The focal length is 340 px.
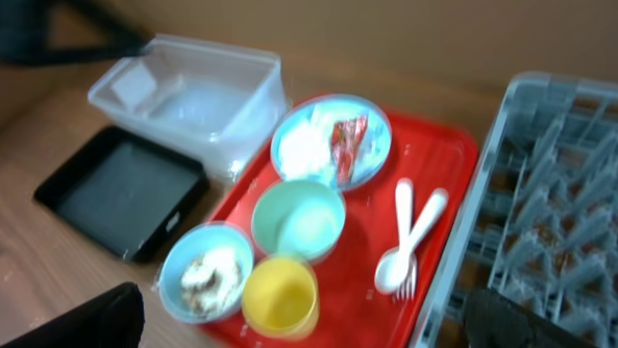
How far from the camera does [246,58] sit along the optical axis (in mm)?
563

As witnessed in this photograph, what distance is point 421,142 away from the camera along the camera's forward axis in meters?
0.515

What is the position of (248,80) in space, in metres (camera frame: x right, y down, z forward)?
(-0.110, -0.169, 0.613)

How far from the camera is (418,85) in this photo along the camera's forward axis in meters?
0.592

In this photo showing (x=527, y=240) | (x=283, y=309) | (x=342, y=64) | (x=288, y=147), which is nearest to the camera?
(x=527, y=240)

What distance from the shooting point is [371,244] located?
434mm

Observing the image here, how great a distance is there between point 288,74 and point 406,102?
244 mm

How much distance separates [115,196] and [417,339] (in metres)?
0.513

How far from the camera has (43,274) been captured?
1.624 ft

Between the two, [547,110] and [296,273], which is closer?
[296,273]

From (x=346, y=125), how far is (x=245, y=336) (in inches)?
12.98

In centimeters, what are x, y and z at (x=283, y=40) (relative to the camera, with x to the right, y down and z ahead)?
(-5.2, -27.9, 70.5)

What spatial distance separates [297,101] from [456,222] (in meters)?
0.366

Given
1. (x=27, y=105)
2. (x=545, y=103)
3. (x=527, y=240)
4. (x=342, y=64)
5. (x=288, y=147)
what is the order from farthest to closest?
(x=27, y=105), (x=342, y=64), (x=288, y=147), (x=545, y=103), (x=527, y=240)

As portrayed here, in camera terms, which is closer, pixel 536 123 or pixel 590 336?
pixel 590 336

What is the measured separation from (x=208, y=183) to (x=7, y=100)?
0.594m

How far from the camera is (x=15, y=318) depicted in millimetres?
460

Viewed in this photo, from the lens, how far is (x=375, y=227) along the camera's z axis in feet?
1.465

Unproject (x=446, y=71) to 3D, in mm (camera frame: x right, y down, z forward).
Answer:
(232, -173, 572)

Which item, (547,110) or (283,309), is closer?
(283,309)

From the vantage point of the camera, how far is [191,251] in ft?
1.455

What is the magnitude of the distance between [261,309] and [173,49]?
1.724 feet

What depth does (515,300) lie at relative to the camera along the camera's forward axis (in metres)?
0.354
